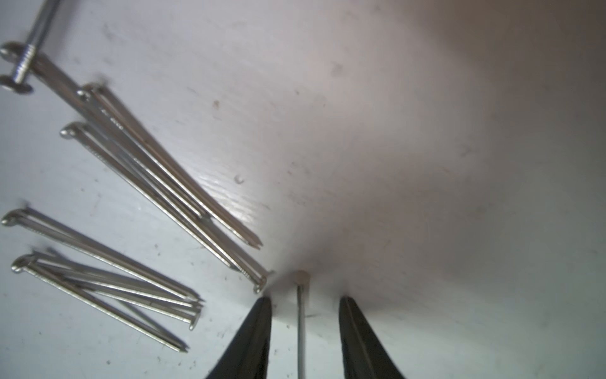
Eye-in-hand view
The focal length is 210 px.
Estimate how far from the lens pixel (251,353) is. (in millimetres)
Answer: 65
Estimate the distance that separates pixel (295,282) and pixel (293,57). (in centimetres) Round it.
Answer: 8
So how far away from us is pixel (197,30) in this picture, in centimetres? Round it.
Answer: 6
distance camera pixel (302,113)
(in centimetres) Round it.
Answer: 7
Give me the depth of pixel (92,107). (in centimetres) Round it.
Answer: 7
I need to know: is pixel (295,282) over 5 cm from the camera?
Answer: yes
